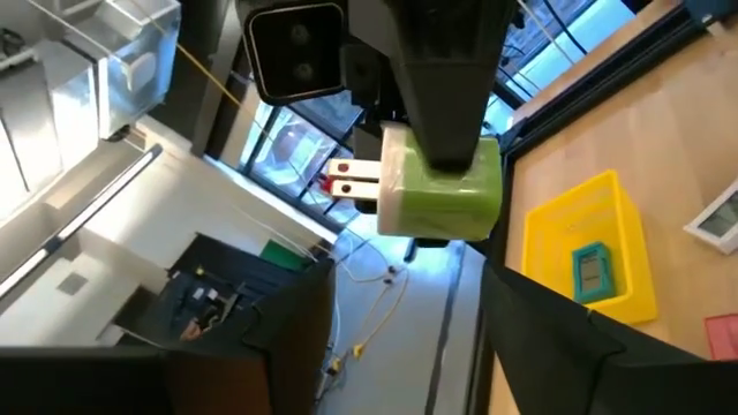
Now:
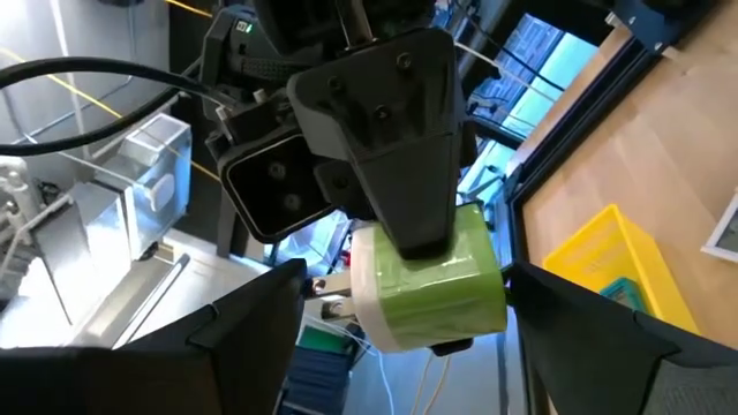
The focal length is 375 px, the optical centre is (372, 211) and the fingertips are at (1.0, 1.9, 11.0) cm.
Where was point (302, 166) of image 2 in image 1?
[324, 39]
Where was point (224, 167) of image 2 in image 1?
[248, 16]
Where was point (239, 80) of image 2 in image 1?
out of view
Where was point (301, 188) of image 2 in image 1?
[317, 61]
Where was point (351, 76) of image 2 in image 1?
out of view
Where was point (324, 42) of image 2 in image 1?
out of view
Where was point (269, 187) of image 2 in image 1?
[286, 49]
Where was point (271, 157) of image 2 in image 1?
[297, 18]
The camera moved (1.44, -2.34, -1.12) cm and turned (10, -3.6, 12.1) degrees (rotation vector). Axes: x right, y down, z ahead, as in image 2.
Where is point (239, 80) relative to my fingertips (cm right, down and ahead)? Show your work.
Match in image 1: out of view, so can't triangulate
Depth by eye ≈ 21.2 cm
Right of the camera = (x - centre x) · depth / focal length = (239 - 372) · 21.2 / 375 = -7.5 cm
Down from the camera = (y - centre y) · depth / focal length = (80 - 211) · 21.2 / 375 = -7.4 cm
From the fingertips = (right, down, depth) - fingertips = (-7.5, -7.4, 21.2) - (1.0, 1.9, 11.0) = (-8.5, -9.3, 10.2) cm
Is that point where the fingertips would close? no
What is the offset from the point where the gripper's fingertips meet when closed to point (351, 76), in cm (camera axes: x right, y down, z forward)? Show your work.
Match in image 1: out of view, so can't triangulate
Depth by eye ≈ 12.7 cm
Right of the camera = (x - centre x) · depth / focal length = (351 - 372) · 12.7 / 375 = -0.7 cm
Down from the camera = (y - centre y) · depth / focal length = (76 - 211) · 12.7 / 375 = -4.6 cm
From the fingertips = (right, down, depth) - fingertips = (-0.7, -4.6, 12.7) - (1.0, 1.9, 11.0) = (-1.7, -6.5, 1.7) cm
Is that point where the fingertips would close? no
